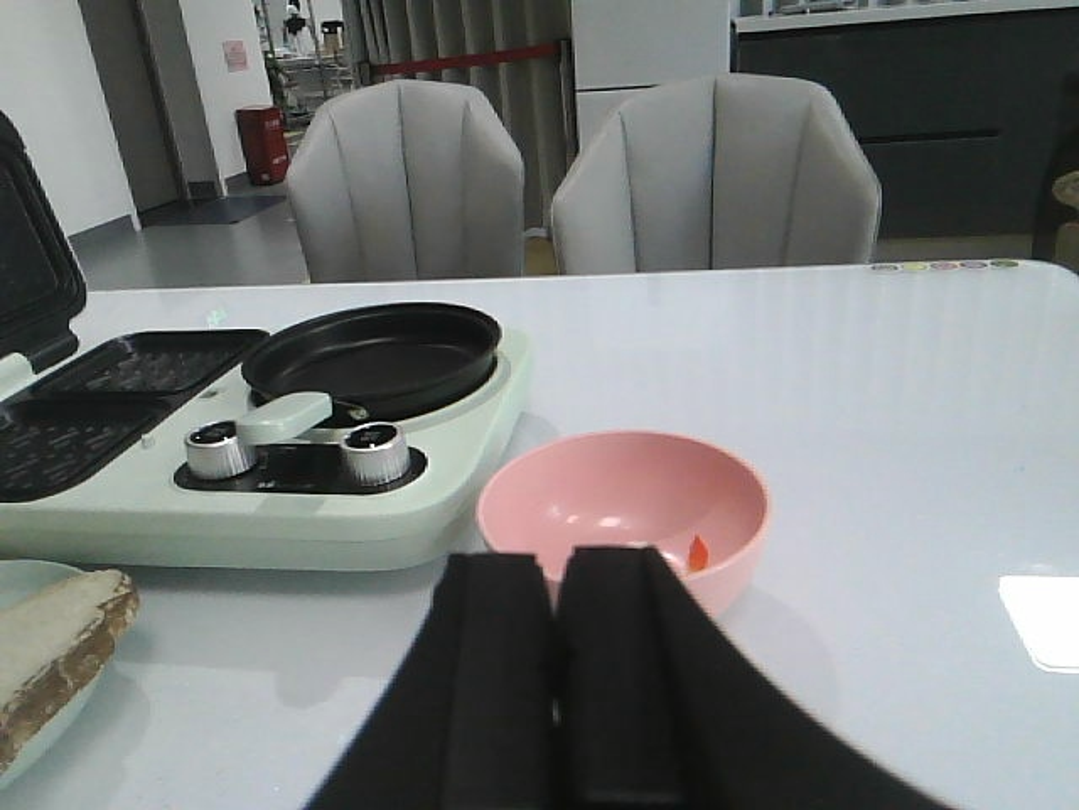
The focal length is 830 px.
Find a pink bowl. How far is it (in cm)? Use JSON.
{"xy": [619, 488], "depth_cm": 43.3}
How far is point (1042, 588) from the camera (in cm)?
38.5
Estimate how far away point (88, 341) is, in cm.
83.9
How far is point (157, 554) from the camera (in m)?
0.419
